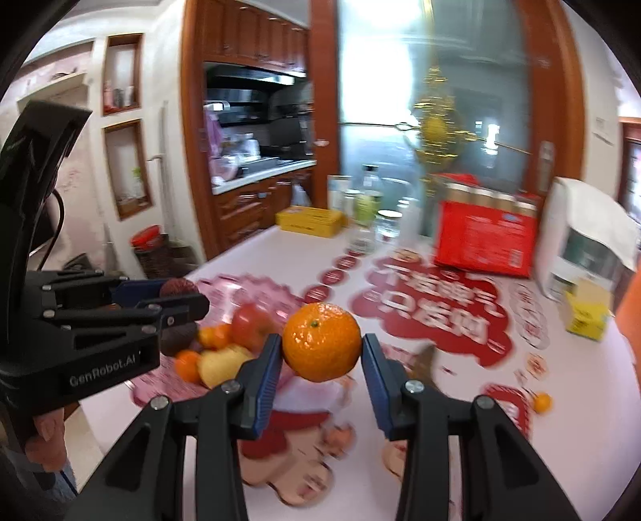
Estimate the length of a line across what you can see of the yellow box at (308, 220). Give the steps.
Real size ≈ 20.5 cm
Opposite edges: (276, 217), (342, 225)
Size in pixels = sqrt((342 - 276)^2 + (225 - 217)^2) = 66 px
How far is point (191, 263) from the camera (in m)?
1.45
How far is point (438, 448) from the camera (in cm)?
4.5
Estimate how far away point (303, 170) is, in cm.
202.3
